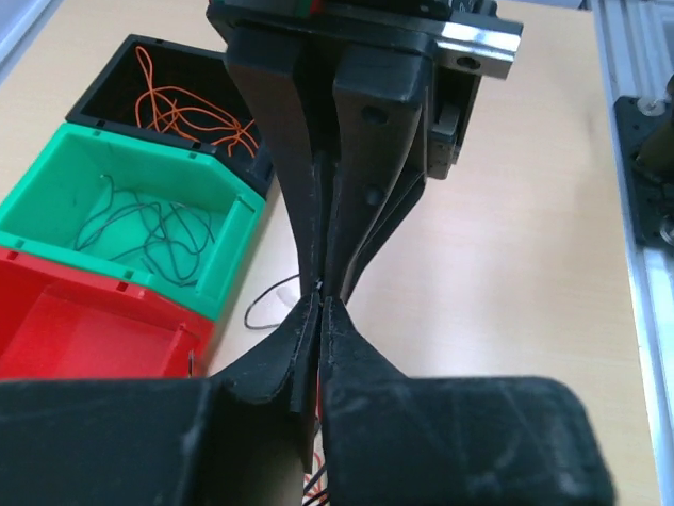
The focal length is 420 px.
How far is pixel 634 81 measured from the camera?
0.505 m

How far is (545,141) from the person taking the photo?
18.24 inches

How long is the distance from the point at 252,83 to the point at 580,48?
22.91 inches

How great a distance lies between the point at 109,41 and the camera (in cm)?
51.8

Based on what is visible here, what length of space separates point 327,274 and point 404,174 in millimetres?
50

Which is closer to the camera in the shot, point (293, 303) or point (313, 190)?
point (313, 190)

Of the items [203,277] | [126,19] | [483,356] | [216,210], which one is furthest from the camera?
[126,19]

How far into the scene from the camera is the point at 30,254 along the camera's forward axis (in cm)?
30.2

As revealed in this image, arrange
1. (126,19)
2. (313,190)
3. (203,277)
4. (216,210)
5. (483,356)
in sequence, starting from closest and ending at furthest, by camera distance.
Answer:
(313,190)
(203,277)
(483,356)
(216,210)
(126,19)

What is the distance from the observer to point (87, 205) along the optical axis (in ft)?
1.305

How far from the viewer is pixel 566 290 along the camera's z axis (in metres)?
0.384

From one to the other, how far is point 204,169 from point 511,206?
29.9 cm

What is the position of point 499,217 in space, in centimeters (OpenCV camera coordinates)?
(16.3, -3.5, 41.7)

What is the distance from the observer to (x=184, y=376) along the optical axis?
0.079 meters

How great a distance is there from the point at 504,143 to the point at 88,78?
48.5 centimetres

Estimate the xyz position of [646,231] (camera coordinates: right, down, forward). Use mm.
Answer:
(304, -21, 404)

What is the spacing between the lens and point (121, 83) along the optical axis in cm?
40.5

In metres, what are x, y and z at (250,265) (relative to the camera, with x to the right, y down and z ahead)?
(-0.080, 0.012, 0.387)

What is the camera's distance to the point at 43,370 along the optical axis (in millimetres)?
337

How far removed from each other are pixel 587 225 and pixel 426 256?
171mm

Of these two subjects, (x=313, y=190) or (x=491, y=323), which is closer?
(x=313, y=190)

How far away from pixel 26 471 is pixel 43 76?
59.2 centimetres

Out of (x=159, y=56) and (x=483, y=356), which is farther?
(x=159, y=56)
